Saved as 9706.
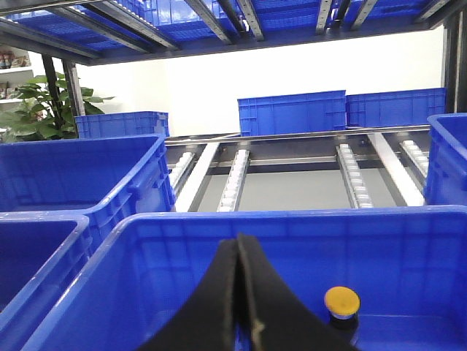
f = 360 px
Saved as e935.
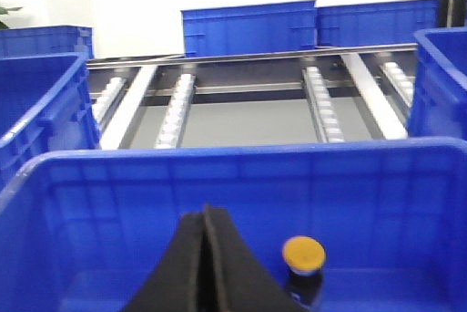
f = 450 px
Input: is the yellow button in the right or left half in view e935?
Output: right
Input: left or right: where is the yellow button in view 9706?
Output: right
